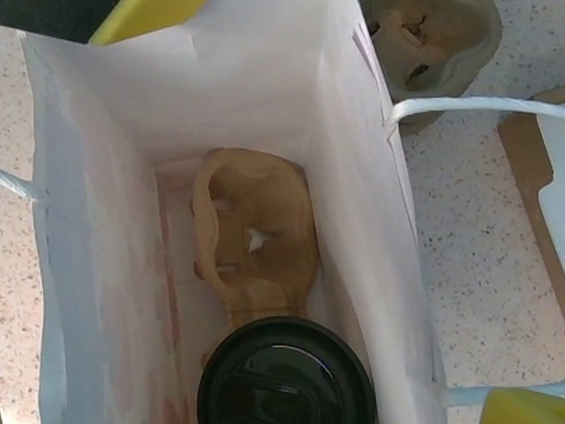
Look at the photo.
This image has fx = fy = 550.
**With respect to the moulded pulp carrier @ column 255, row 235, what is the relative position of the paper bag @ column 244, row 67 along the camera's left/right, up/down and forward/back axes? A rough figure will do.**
left: 0.01 meters, up: 0.08 meters, back: 0.17 meters

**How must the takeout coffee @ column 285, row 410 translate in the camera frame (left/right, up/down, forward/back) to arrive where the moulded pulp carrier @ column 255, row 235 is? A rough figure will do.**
left: 0.01 meters, up: 0.08 meters, forward: 0.15 meters

